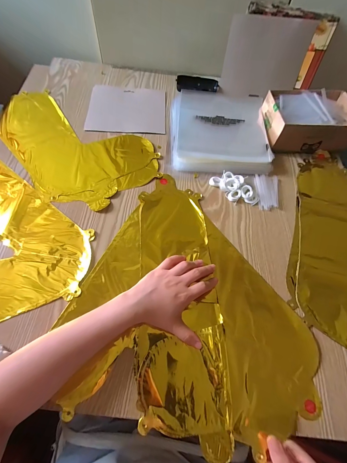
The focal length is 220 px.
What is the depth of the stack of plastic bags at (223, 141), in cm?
51.1
